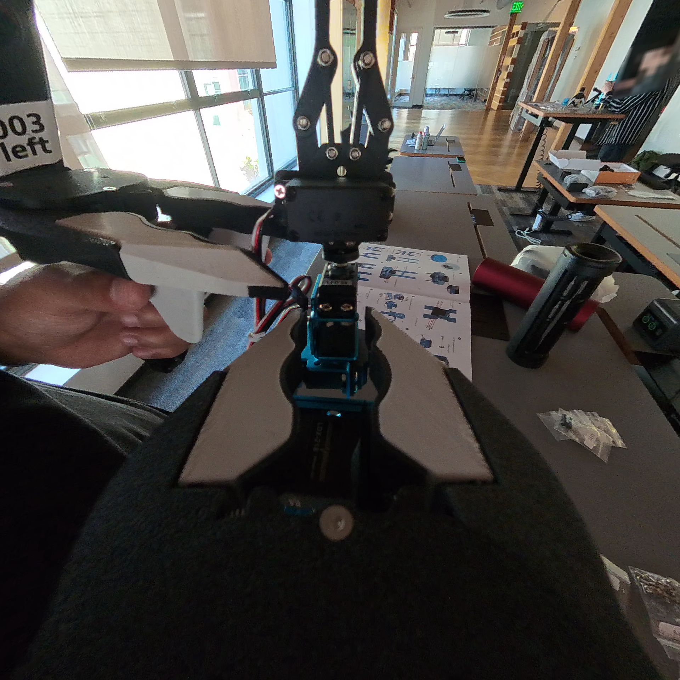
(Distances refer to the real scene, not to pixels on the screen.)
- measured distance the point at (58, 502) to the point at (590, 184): 340 centimetres
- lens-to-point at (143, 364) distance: 184 centimetres
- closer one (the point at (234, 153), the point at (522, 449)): the point at (522, 449)
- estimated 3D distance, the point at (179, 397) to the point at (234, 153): 254 centimetres
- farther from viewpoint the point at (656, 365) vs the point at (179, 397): the point at (179, 397)
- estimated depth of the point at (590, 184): 234 centimetres
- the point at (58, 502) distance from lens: 21 centimetres
